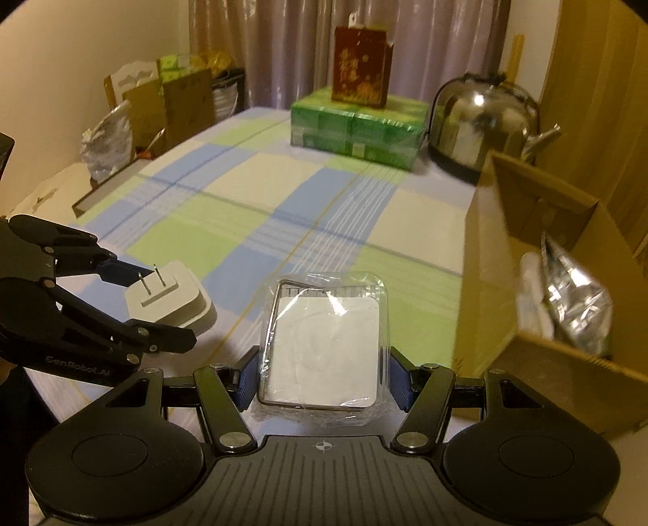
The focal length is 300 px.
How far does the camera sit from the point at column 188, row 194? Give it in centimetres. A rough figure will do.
Somewhere near 46 cm.
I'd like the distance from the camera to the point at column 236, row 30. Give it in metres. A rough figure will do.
1.26 m, roughly.
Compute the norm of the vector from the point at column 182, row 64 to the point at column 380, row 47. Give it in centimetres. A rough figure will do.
My estimate is 121 cm.
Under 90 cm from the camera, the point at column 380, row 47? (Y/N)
Y
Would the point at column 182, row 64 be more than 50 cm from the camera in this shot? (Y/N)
Y
